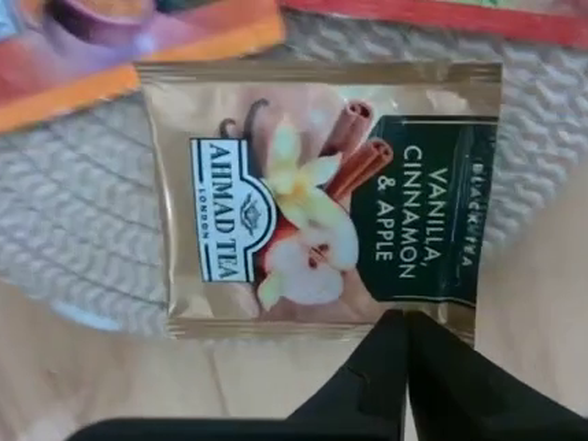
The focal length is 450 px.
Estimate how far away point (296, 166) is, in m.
0.098
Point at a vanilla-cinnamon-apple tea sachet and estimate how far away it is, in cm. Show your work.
Position in the image: (325, 158)
Endpoints: (161, 199), (487, 201)
Span in pixels = sqrt((487 - 161)^2 + (201 - 199)^2) = 326 px
Physical span: about 7.4 cm
Distance = focal length * physical span / span in pixels = 450 * 7.4 / 326 = 10.2 cm
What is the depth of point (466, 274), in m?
0.105
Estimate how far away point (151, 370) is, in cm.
13.2
